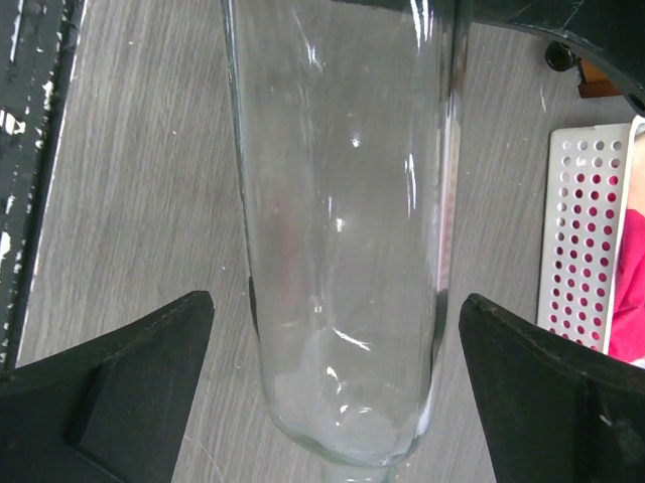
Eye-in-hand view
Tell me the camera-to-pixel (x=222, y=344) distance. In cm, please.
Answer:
31.2 centimetres
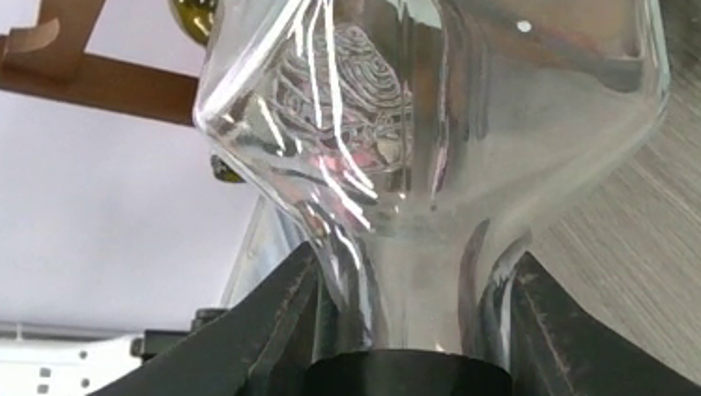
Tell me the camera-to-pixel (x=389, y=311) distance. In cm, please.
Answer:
10.8 centimetres
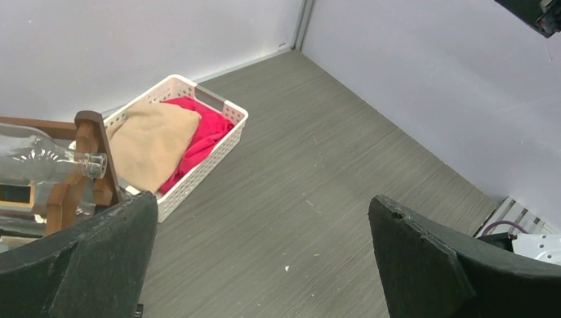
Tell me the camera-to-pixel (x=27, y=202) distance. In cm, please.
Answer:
42.3 centimetres
